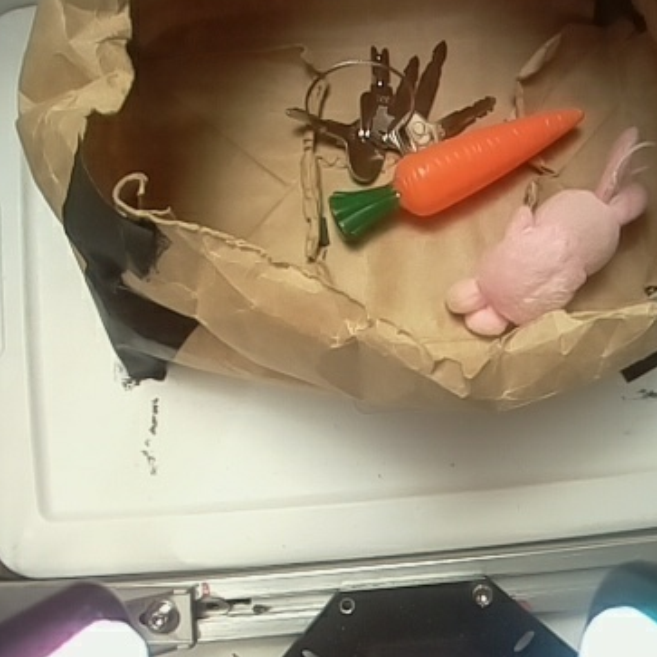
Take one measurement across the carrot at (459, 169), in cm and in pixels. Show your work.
Real size ≈ 12.7 cm
Edges: (335, 217), (579, 125)
Size in pixels = √((579 − 335)² + (217 − 125)²) = 261 px
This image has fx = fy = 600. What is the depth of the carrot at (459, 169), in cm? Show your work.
Distance from the camera = focal length × real size ÷ size in pixels = 600 × 12.7 ÷ 261 = 29.2 cm
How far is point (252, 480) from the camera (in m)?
0.282
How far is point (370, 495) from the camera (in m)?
0.279
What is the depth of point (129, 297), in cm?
19.9
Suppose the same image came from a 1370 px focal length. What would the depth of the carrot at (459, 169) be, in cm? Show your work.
Distance from the camera = focal length × real size ÷ size in pixels = 1370 × 12.7 ÷ 261 = 66.7 cm
